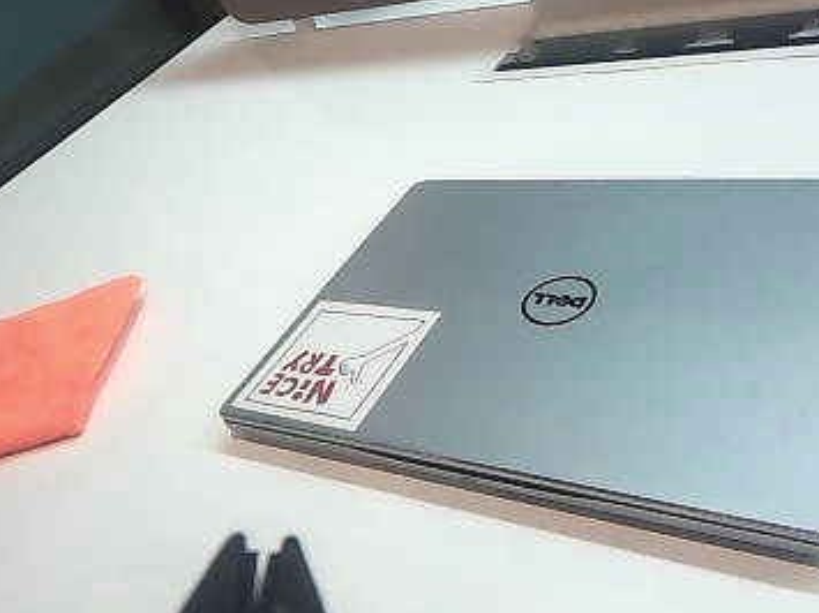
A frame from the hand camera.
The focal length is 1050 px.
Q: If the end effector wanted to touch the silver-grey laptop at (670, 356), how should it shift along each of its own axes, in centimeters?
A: 14.3 cm to the right, 24.2 cm down, 30.8 cm forward
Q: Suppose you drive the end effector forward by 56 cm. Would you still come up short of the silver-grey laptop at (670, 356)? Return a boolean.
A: false
